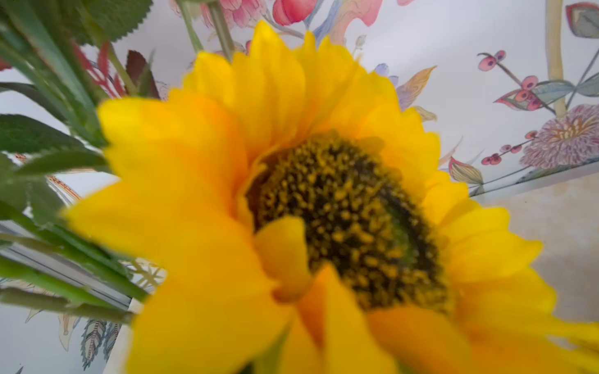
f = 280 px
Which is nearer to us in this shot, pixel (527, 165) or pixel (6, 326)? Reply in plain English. Pretty sure it's pixel (527, 165).
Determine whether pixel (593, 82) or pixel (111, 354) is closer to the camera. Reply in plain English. I'd say pixel (593, 82).
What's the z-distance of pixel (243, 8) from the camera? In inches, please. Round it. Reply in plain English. Somewhere near 8 in.
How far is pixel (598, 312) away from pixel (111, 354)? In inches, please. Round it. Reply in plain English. My estimate is 25 in.
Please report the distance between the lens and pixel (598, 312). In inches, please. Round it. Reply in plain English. Somewhere near 9 in.
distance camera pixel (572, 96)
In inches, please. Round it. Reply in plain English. Roughly 11 in.
